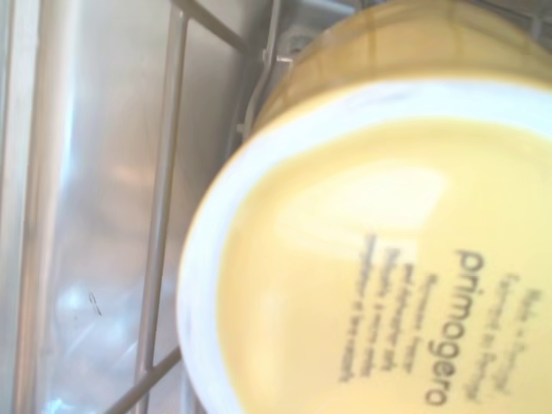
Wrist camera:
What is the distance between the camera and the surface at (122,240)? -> I'd say 25.8 cm.
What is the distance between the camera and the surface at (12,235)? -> I'd say 25.3 cm.
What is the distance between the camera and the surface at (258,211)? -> I'd say 8.3 cm.
